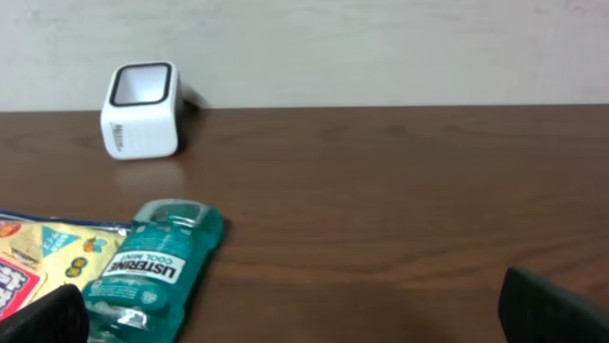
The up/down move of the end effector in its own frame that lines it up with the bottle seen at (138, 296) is 11.6 centimeters down.
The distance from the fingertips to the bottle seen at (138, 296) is 19.8 centimeters.
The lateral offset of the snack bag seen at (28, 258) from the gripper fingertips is 18.8 centimeters left.
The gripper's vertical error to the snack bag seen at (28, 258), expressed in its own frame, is 11.7 centimeters down.
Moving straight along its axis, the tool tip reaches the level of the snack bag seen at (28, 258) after 17.1 centimeters.
